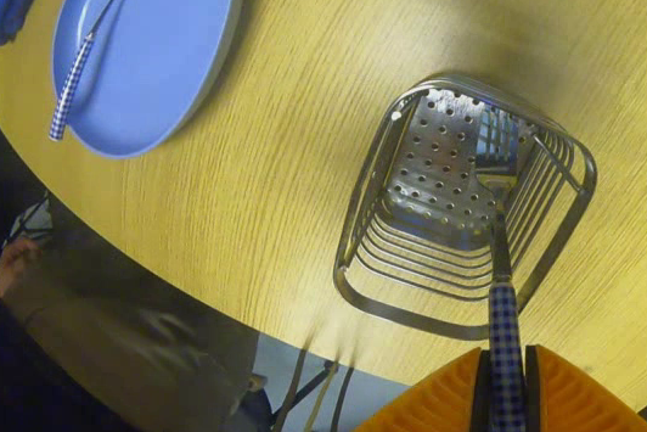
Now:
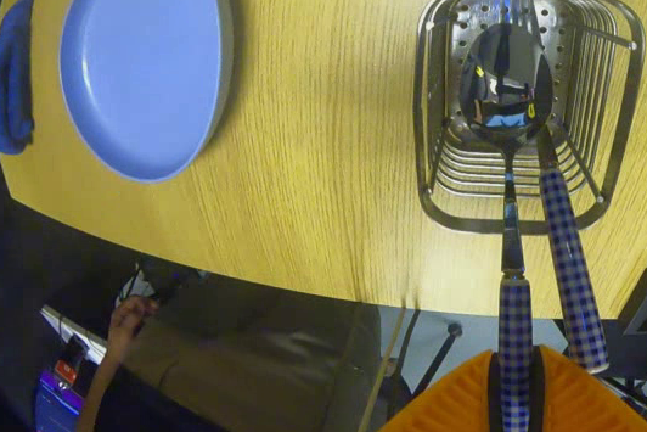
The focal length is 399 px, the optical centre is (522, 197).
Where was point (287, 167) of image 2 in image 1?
[217, 178]
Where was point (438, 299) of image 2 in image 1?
[325, 349]
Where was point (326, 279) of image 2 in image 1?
[218, 293]
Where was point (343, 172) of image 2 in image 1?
[266, 202]
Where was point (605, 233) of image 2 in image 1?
hidden
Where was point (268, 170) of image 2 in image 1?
[198, 174]
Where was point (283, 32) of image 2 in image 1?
[265, 46]
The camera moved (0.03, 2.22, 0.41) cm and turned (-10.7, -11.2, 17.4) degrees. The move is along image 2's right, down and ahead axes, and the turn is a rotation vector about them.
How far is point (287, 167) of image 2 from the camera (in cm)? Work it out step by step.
In image 1: (217, 178)
Lens distortion: too large to triangulate
Depth by eye: about 24.0 cm
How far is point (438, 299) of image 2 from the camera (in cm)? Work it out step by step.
In image 1: (325, 349)
Lens distortion: too large to triangulate
Depth by eye: about 32.0 cm
